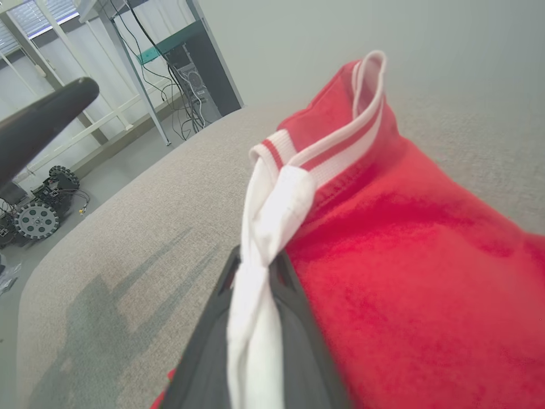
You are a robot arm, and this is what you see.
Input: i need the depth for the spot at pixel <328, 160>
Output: around 10.9 centimetres
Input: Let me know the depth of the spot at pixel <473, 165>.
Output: around 17.2 centimetres
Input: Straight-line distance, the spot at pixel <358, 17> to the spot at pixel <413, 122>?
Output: around 42.7 centimetres
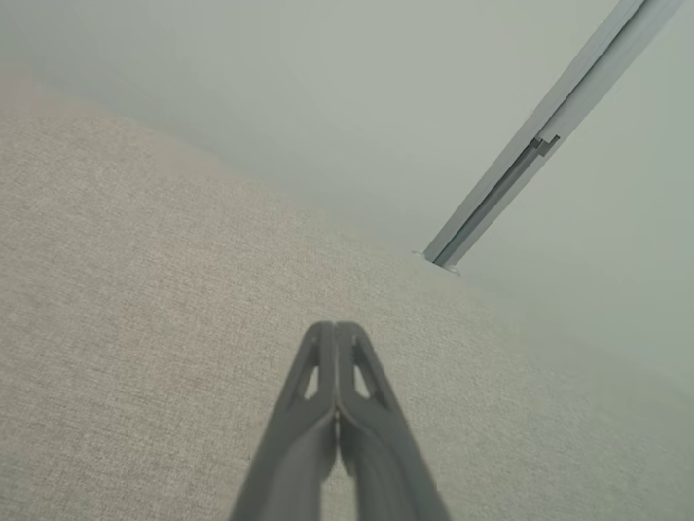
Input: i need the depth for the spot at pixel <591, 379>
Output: around 46.2 centimetres
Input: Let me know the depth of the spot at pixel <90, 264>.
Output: around 25.2 centimetres
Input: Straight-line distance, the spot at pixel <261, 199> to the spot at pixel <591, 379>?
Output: around 36.3 centimetres
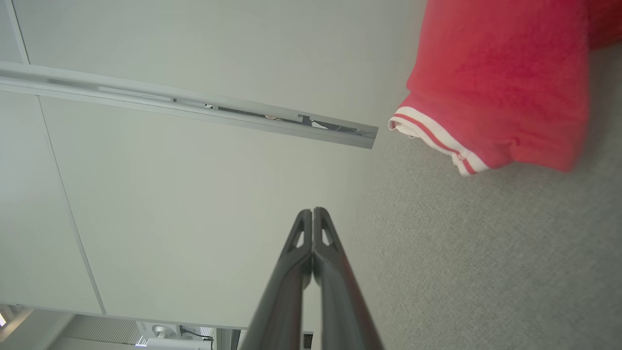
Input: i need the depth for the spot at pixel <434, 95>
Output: around 20.6 centimetres
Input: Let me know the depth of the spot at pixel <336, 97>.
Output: around 59.1 centimetres
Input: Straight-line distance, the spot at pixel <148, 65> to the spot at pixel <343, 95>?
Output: around 45.6 centimetres
